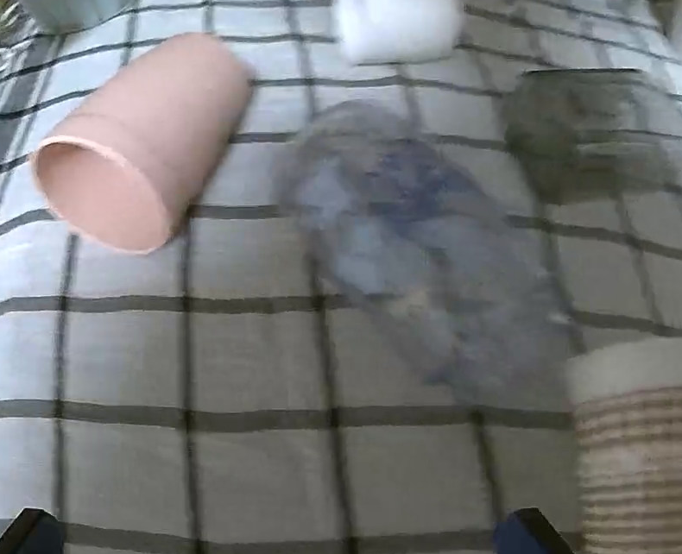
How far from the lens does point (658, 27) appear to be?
1.347ft

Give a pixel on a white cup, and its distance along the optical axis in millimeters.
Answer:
(394,10), 279 millimeters

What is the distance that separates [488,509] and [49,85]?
14.42 inches

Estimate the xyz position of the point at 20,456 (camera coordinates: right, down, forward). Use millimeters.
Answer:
(-137, 74, 188)

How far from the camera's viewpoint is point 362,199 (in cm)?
18.6

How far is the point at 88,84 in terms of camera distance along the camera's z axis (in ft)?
1.02

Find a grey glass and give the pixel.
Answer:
(589, 131)

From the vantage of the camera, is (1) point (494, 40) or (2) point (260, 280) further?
(1) point (494, 40)

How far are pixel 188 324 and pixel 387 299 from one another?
3.63 inches

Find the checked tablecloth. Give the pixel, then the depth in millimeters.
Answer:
(200, 381), 212 millimeters

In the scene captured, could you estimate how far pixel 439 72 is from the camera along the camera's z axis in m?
0.33

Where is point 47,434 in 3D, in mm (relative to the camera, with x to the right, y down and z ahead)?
(-125, 64, 194)

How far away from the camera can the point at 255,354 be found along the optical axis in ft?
0.72

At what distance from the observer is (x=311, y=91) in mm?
308

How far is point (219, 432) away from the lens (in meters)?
0.20

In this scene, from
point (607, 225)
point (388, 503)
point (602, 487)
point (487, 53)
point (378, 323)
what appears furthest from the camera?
point (487, 53)

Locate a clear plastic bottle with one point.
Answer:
(425, 261)

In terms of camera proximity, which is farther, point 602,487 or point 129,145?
point 129,145

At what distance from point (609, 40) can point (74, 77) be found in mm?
416

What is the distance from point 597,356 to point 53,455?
0.22 metres

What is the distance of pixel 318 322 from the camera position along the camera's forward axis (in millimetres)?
229

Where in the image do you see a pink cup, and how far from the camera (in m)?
[140, 148], 0.195 m
